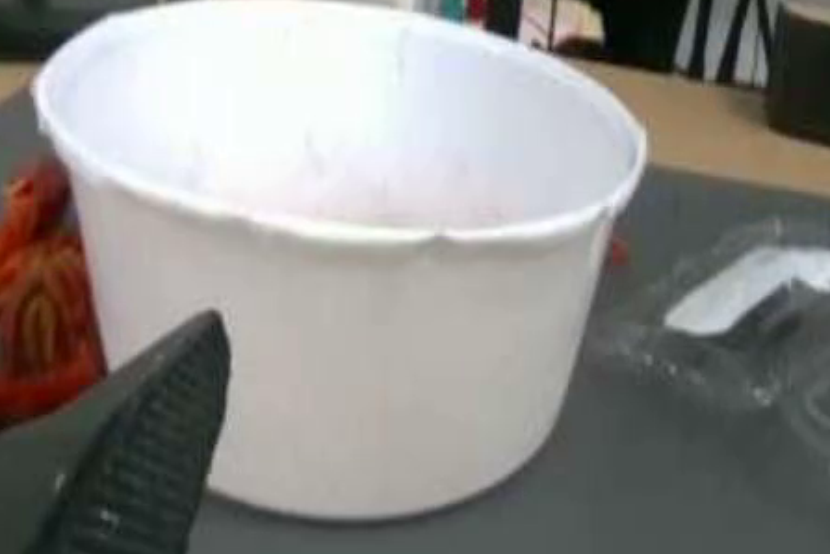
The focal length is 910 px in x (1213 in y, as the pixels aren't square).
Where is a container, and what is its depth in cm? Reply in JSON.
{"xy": [390, 190], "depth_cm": 45.6}
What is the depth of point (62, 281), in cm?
34.2
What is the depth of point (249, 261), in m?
0.260
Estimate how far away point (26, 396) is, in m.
0.304
